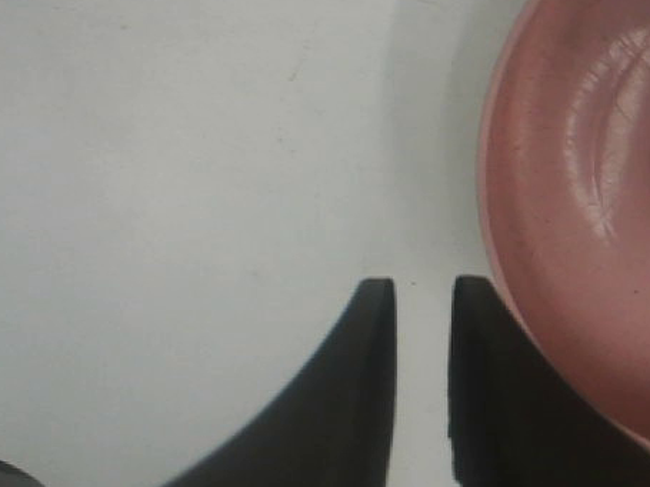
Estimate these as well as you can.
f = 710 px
> If the round pink plate at pixel [630, 160] were pushed sideways toward the image's nearest edge, would it go right or left?
a: right
b: left
a: right
> Is the right half of the image free of the round pink plate at pixel [630, 160]?
a: yes
b: no
b: no
